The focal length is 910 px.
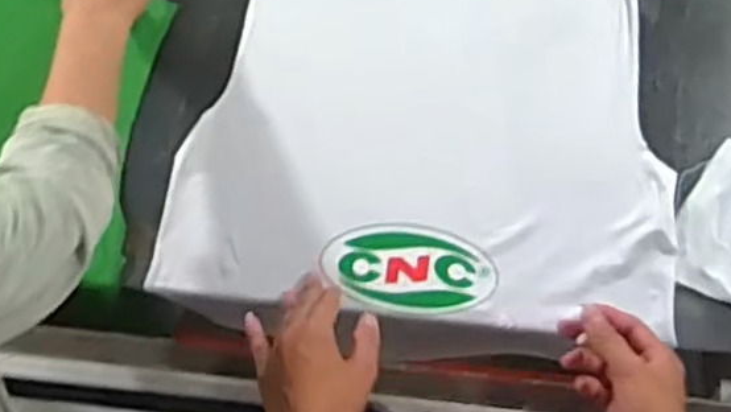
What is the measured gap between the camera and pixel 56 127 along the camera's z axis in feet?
2.194

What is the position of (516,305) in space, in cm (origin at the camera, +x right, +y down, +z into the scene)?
(13.2, 8.6, 79.0)

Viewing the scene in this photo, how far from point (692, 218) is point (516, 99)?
19.3 centimetres

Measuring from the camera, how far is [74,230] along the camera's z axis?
2.082 feet

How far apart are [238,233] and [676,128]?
412 millimetres

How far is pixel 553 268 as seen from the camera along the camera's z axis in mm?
800

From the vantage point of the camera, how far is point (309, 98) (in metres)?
0.844

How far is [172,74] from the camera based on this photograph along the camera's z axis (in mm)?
863

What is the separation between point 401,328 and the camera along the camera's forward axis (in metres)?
0.794

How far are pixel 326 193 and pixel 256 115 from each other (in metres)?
0.097

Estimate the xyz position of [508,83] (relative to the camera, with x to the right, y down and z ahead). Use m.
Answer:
(0.135, -0.115, 0.843)

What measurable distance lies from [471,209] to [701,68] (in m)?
0.262

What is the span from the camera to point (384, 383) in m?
0.786

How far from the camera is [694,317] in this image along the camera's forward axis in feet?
2.615

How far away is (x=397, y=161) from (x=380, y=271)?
10.3cm

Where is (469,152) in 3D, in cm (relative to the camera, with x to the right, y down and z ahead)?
(9.6, -5.0, 83.5)

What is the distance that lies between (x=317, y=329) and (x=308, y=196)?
0.490 feet

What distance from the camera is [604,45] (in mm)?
847
